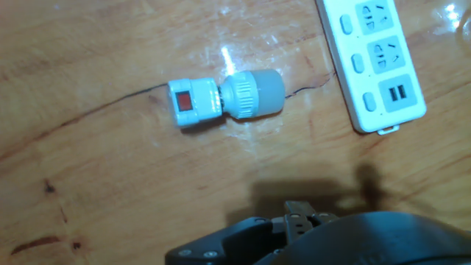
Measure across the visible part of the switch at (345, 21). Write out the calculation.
Actual size: about 2.1 cm
Endpoints: (343, 14), (349, 34)
Size in pixels = sqrt((349 - 343)^2 + (34 - 14)^2) = 21 px
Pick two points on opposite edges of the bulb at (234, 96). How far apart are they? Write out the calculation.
Actual size: about 11.6 cm
Endpoints: (169, 105), (284, 90)
Size in pixels = sqrt((284 - 169)^2 + (105 - 90)^2) = 116 px
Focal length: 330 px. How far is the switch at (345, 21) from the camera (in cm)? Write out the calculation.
Depth = focal length * actual size / size in pixels = 330 * 2.1 / 21 = 33.0 cm
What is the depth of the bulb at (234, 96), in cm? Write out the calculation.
Depth = focal length * actual size / size in pixels = 330 * 11.6 / 116 = 33.0 cm
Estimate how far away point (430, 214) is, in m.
0.381
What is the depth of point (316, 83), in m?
0.381
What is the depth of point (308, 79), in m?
0.381
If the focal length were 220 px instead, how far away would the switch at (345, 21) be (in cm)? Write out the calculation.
Depth = focal length * actual size / size in pixels = 220 * 2.1 / 21 = 22.0 cm
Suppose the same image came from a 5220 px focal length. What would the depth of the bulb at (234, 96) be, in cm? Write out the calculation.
Depth = focal length * actual size / size in pixels = 5220 * 11.6 / 116 = 522.0 cm
